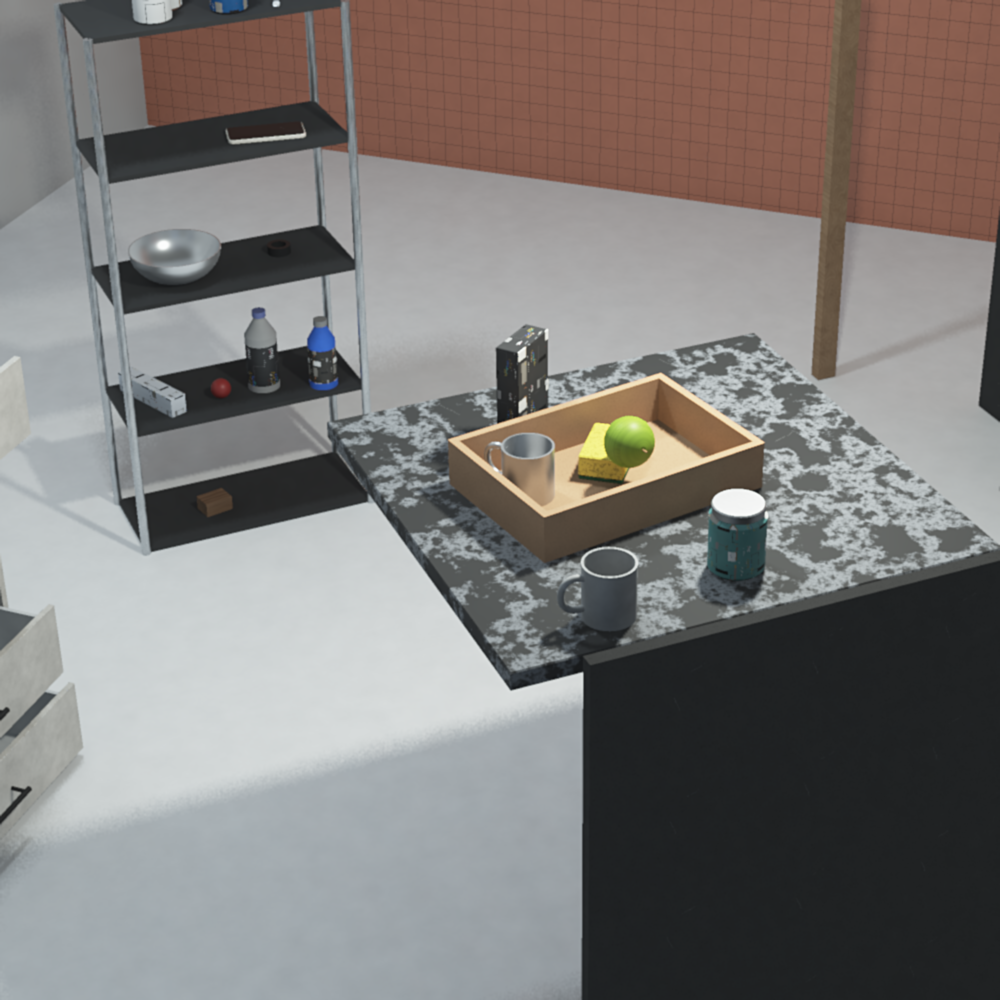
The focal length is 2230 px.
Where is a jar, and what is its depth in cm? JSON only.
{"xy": [737, 535], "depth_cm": 301.1}
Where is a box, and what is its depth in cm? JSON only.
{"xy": [522, 373], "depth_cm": 329.3}
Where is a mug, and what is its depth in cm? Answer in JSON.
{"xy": [605, 589], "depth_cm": 292.2}
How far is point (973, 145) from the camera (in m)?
6.023
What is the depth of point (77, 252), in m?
6.174
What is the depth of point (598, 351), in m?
5.610
